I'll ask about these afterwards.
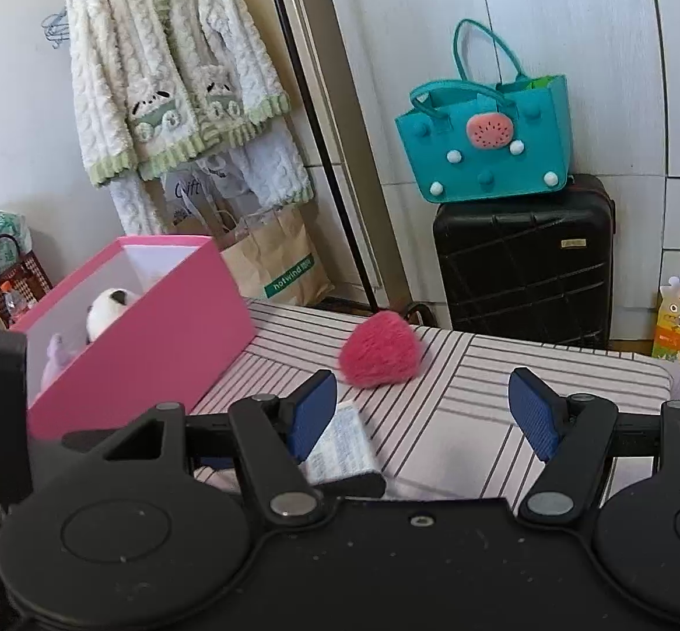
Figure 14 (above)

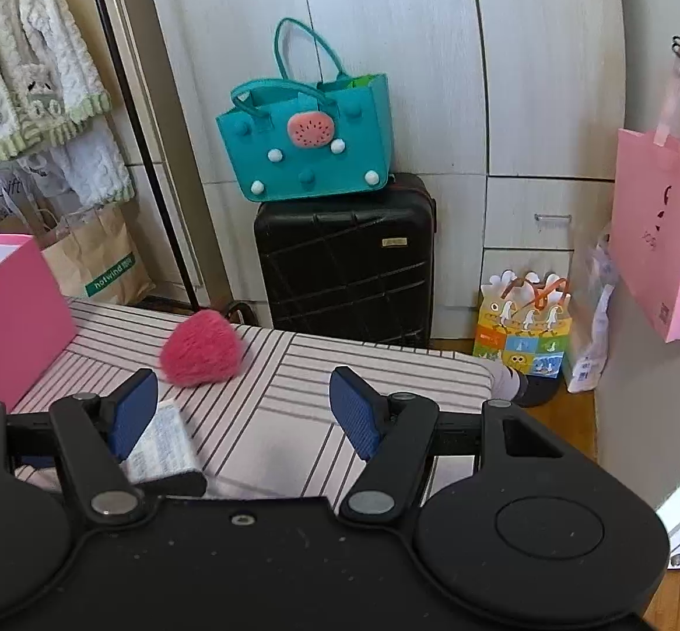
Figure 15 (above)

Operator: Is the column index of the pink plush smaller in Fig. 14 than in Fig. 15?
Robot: No.
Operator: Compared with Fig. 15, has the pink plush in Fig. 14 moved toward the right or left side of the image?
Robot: Right.
